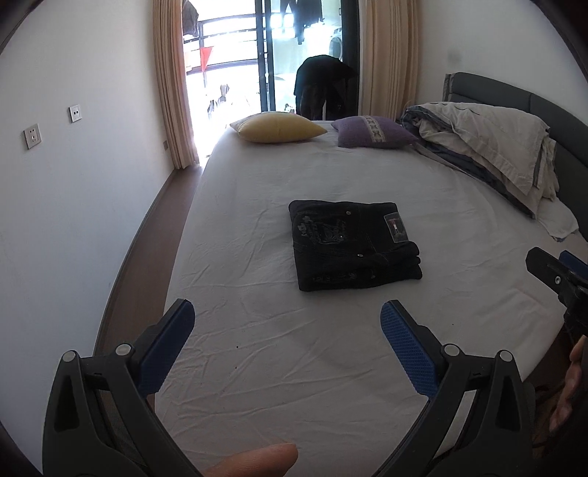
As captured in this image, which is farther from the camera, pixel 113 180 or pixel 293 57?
pixel 293 57

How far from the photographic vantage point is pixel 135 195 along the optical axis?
1433mm

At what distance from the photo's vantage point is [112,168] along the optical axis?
1095 mm

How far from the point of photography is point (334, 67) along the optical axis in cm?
169.7

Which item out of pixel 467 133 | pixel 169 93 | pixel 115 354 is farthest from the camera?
pixel 169 93

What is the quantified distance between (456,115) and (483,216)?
0.671m

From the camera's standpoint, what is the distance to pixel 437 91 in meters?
2.046

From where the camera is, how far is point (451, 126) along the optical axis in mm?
789

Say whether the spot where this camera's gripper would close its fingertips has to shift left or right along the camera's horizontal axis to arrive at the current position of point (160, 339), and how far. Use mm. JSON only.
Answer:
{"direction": "left", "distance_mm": 50}

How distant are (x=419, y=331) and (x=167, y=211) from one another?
6.623 feet

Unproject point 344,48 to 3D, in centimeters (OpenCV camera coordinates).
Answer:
(72.0, -248.4, 215.2)

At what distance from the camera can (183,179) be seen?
7.075 ft

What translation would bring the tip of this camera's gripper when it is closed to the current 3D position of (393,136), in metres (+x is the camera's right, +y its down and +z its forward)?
(0.481, -0.509, 0.770)

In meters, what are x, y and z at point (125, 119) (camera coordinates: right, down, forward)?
(-1.175, -0.860, 1.159)

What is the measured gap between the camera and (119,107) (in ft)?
3.414

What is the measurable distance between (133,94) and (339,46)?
2560 millimetres

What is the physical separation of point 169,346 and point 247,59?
124.58 inches

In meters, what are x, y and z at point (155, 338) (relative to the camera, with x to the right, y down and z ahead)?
(-0.051, 0.038, 0.071)

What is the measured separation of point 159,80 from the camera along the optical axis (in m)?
1.578

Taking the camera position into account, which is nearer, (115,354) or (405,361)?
(115,354)

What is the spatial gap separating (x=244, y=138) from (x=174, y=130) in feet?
5.552

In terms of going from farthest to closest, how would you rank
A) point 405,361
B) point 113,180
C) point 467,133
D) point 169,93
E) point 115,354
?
point 169,93 > point 113,180 > point 467,133 > point 405,361 > point 115,354

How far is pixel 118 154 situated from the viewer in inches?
45.22

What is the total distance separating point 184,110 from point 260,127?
1.716 meters

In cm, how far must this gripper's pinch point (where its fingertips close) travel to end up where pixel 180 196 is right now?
208.8

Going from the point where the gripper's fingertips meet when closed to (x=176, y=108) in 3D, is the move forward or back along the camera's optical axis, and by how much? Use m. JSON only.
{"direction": "forward", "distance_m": 1.758}
